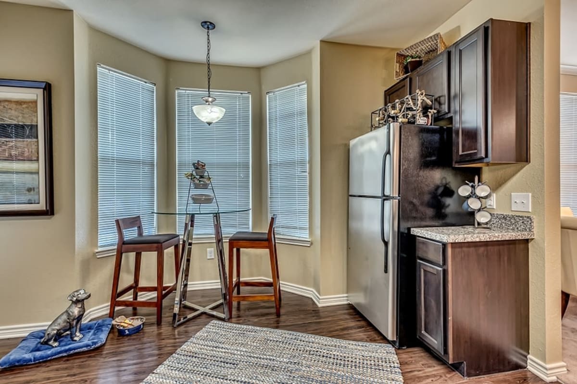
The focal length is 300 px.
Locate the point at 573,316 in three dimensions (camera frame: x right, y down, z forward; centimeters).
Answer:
(261, 114, 271)

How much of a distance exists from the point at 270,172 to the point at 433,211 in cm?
197

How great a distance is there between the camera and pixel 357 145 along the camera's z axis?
8.98 feet

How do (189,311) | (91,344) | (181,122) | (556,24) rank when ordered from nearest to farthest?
(556,24) < (91,344) < (189,311) < (181,122)

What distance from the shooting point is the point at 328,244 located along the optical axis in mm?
3074

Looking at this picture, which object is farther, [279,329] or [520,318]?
[279,329]

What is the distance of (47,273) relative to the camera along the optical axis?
97.6 inches

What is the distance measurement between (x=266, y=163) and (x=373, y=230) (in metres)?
1.73

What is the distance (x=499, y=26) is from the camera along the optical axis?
185 cm

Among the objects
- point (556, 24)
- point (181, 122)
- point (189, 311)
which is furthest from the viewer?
point (181, 122)

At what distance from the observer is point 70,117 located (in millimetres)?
2531

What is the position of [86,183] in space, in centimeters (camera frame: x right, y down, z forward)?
(-184, -8, 270)

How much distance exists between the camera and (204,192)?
11.7ft

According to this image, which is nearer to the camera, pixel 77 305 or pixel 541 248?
pixel 541 248

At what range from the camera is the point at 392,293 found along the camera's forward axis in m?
2.20

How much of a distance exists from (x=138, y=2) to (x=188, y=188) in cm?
190

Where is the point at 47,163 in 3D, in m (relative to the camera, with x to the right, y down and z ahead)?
(-1.99, -0.23, 2.44)

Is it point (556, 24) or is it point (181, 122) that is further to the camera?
point (181, 122)

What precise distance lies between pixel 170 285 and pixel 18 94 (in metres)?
2.22

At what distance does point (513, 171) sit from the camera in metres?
2.03

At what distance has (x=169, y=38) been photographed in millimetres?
2926

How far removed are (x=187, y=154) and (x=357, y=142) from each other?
2.00 m

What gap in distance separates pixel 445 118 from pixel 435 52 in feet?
2.64
